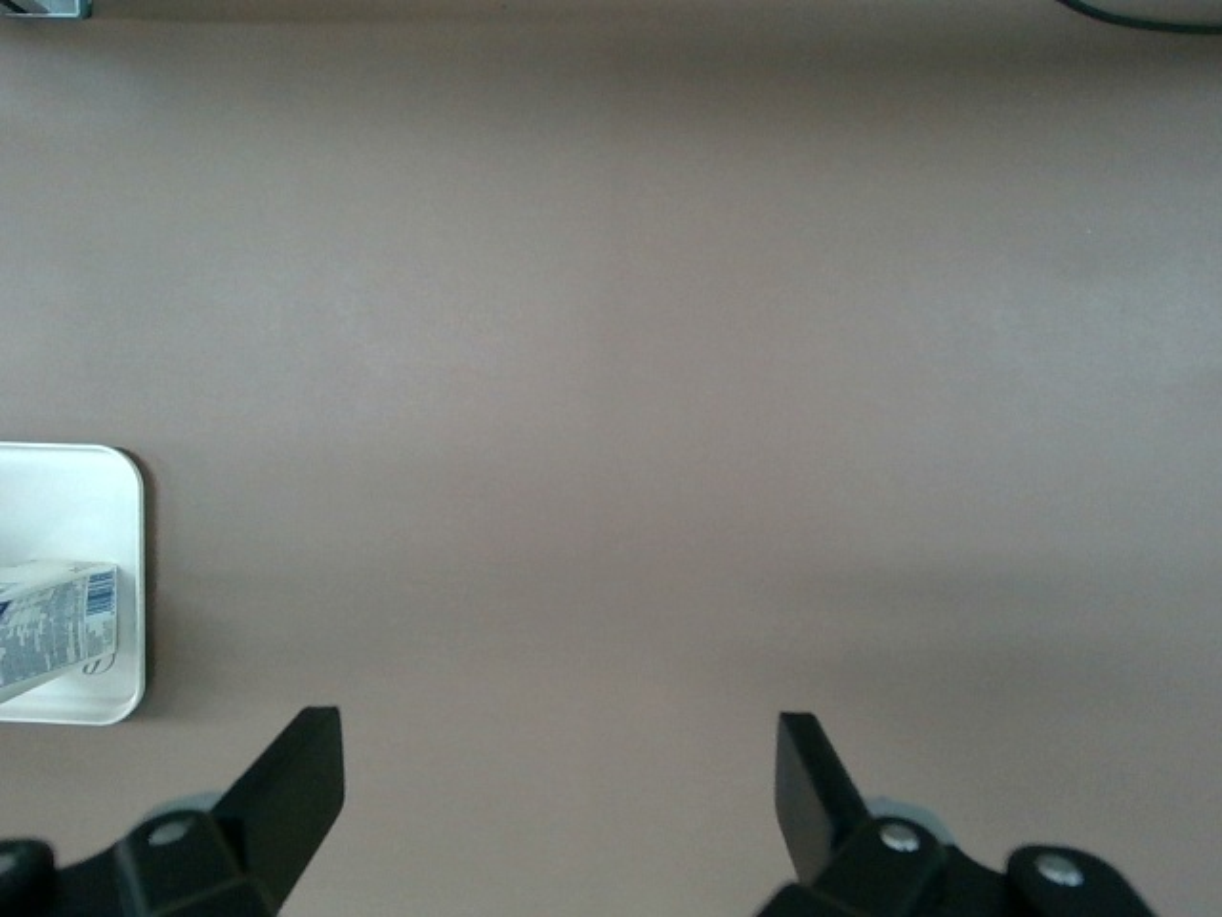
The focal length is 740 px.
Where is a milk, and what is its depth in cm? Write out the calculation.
Pixel: (58, 621)
Edge pixels: (60, 560), (60, 675)
Size in the image = 675 - 560 = 115 px
True size ≈ 8.5 cm
Depth = focal length × true size / size in the image = 740 × 8.5 / 115 = 54.7 cm
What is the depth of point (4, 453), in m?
0.570
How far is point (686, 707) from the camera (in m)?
0.559
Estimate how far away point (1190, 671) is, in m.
0.540
